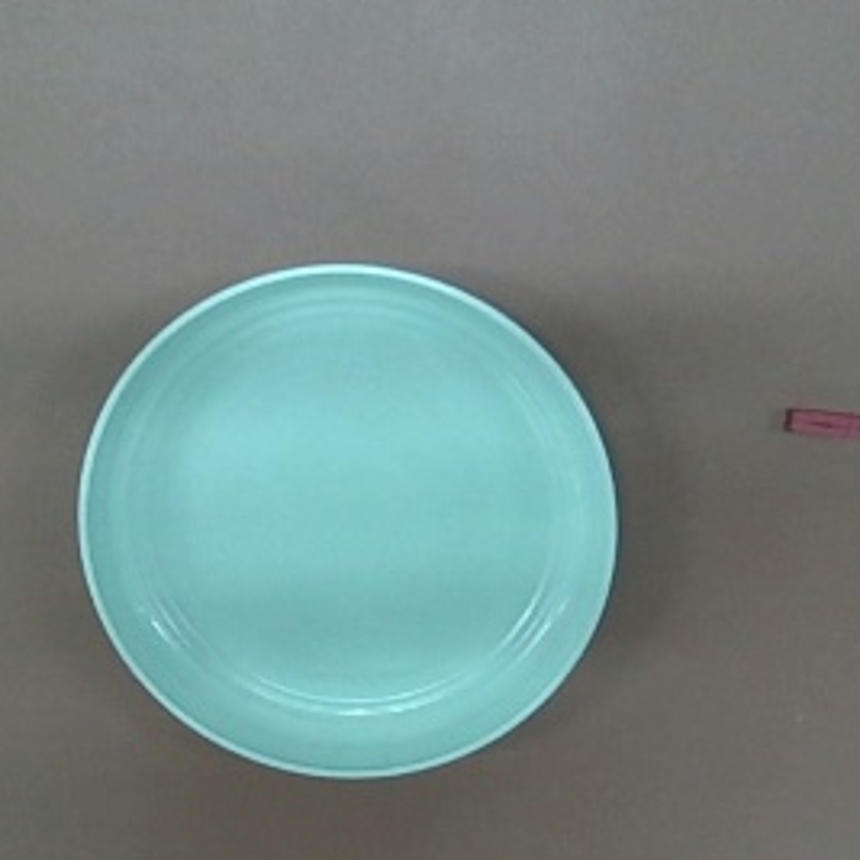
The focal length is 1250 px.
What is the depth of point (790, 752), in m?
0.510
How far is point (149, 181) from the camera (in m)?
0.443
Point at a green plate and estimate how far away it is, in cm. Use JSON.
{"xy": [349, 513], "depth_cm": 47.7}
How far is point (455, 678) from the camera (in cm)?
49.2
